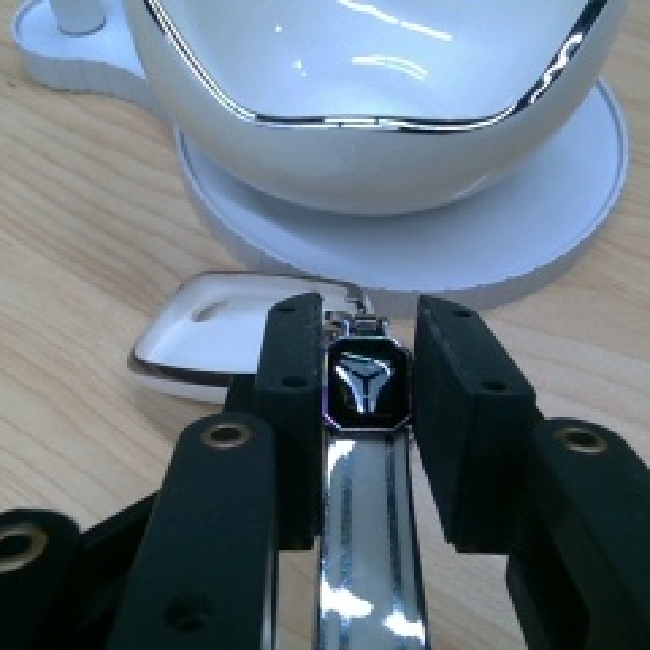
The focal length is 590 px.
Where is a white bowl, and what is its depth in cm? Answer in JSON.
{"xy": [423, 131], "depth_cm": 13.4}
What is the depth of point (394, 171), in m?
0.14
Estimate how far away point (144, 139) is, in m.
0.23
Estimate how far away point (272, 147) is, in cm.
14.2
